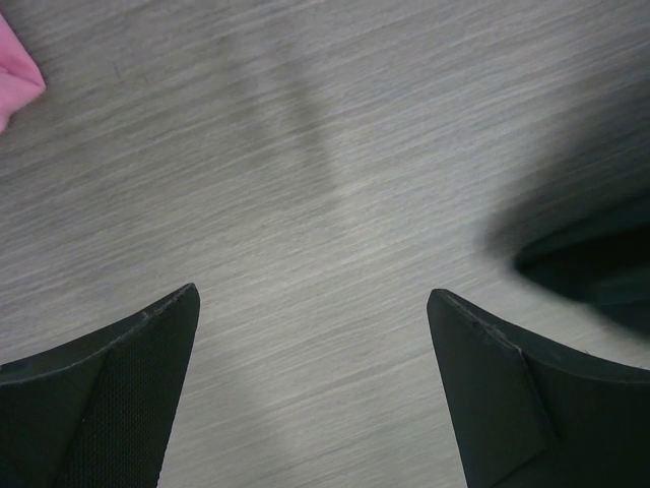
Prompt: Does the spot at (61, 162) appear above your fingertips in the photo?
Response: Yep.

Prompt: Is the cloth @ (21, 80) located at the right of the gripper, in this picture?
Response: Nope.

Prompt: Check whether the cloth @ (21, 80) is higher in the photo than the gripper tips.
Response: Yep.

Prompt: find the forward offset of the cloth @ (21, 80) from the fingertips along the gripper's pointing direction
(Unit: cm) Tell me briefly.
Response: Something like 12.4 centimetres.

